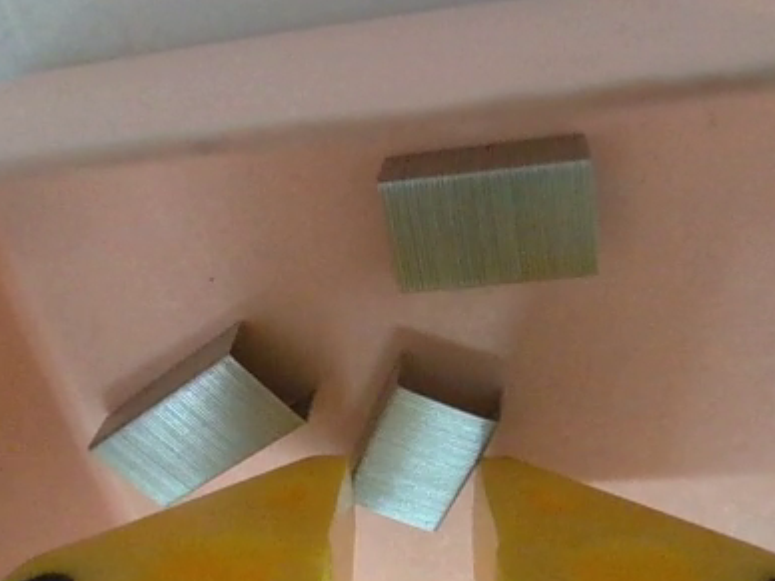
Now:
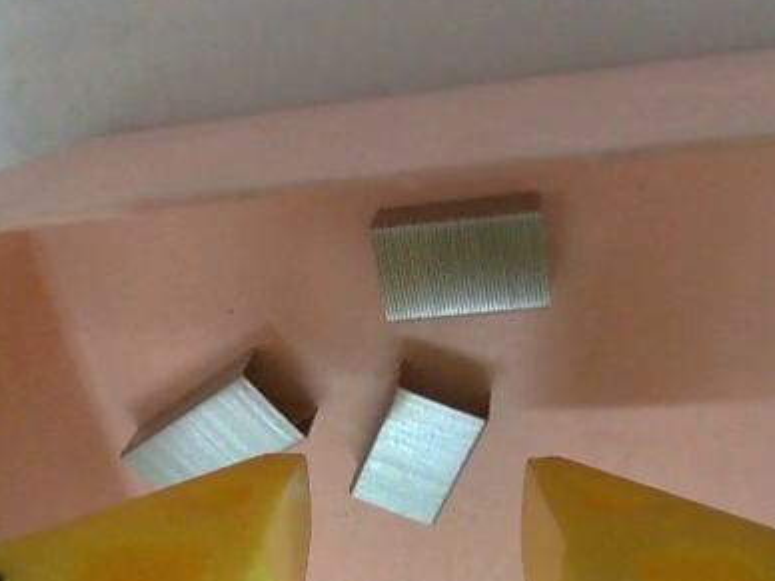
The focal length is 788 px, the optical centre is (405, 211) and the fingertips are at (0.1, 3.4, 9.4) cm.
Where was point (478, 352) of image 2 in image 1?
[493, 340]
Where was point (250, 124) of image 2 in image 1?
[225, 51]
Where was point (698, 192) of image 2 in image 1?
out of view
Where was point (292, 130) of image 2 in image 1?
[277, 56]
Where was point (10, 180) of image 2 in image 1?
out of view
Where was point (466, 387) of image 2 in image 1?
[474, 382]
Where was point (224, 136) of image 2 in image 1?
[190, 66]
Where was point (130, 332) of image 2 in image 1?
[93, 305]
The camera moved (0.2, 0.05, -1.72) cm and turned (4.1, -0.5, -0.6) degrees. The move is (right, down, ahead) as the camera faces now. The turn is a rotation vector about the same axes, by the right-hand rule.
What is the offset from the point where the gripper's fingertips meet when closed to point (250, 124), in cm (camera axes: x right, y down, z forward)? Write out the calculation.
Same point in image 1: (225, 51)
Lens distortion: small
With the camera's turn undone = (225, 51) rotated by (-4.1, 0.5, 0.6) degrees = (236, 107)
Parallax in y = 107 − 124 = -17 px
Pixels from centre = 107 − 211 = -104 px
Depth = (focal length × move down − pixels from centre × move ahead) ÷ parallax = (788 × 0.05 − (-104) × (-1.72)) ÷ (-17) = (39.4 − 178.88) ÷ (-17) = -139.48 ÷ (-17) = 8.2 cm
Right of the camera = (x − centre x) × depth ÷ focal length = (250 − 405) × 8.2 ÷ 788 = -1.6 cm
Down from the camera = (y − centre y) × depth ÷ focal length = (124 − 211) × 8.2 ÷ 788 = -0.9 cm
Offset = (right, down, depth) − fingertips = (-1.6, -0.9, 8.2) − (0.1, 3.4, 9.4) = (-1.7, -4.3, -1.2) cm
Would the fingertips close on that exact spot? no
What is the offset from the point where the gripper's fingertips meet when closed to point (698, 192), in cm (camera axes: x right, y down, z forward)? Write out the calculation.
Same point in image 1: out of view, so can't triangulate
Depth by eye ≈ 8.7 cm
Right of the camera = (x − centre x) × depth ÷ focal length = (698 − 405) × 8.7 ÷ 788 = 3.2 cm
Down from the camera = (y − centre y) × depth ÷ focal length = (192 − 211) × 8.7 ÷ 788 = -0.2 cm
Offset = (right, down, depth) − fingertips = (3.2, -0.2, 8.7) − (0.1, 3.4, 9.4) = (3.1, -3.6, -0.7) cm
Would the fingertips close on that exact spot? no
